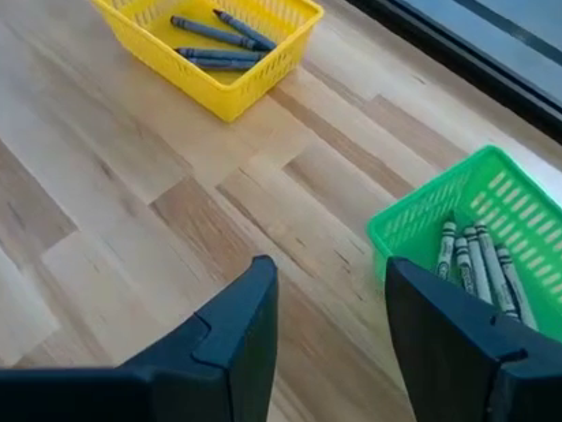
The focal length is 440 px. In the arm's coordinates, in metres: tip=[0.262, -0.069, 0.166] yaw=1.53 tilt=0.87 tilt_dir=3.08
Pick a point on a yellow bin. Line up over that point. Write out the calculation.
Yellow bin: pixel (209, 29)
Going straight down, the gripper lands at: (305, 378)
Gap right in the image ≈ -0.085 m
Gap up in the image ≈ 0.286 m
Image right, in the arm's axes = (cos(yaw), sin(yaw)) = (cos(1.53), sin(1.53)) = (0.041, 0.999)
Image up, in the arm's axes = (-sin(yaw), cos(yaw)) = (-0.999, 0.041)
Move = gap right * image right + gap up * image up = -0.085 * (0.041, 0.999) + 0.286 * (-0.999, 0.041) = (-0.289, -0.073) m
New position = tip + move = (0.262, -0.069) + (-0.289, -0.073) = (-0.027, -0.142) m
Length of the move = sqrt((-0.289)^2 + (-0.073)^2) = 0.298 m
Lined up already (within 0.02 m)? 0.298 >= 0.02, so no
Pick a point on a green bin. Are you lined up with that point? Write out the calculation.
Green bin: pixel (534, 261)
Going straight down, the gripper lands at: (305, 378)
Gap right in the image ≈ 0.153 m
Gap up in the image ≈ 0.073 m
Image right, in the arm's axes = (cos(yaw), sin(yaw)) = (cos(1.53), sin(1.53)) = (0.041, 0.999)
Image up, in the arm's axes = (-sin(yaw), cos(yaw)) = (-0.999, 0.041)
Move = gap right * image right + gap up * image up = 0.153 * (0.041, 0.999) + 0.073 * (-0.999, 0.041) = (-0.067, 0.156) m
New position = tip + move = (0.262, -0.069) + (-0.067, 0.156) = (0.195, 0.087) m
Length of the move = sqrt((-0.067)^2 + 0.156^2) = 0.170 m
Lined up (within 0.02 m)? 0.170 >= 0.02, so no
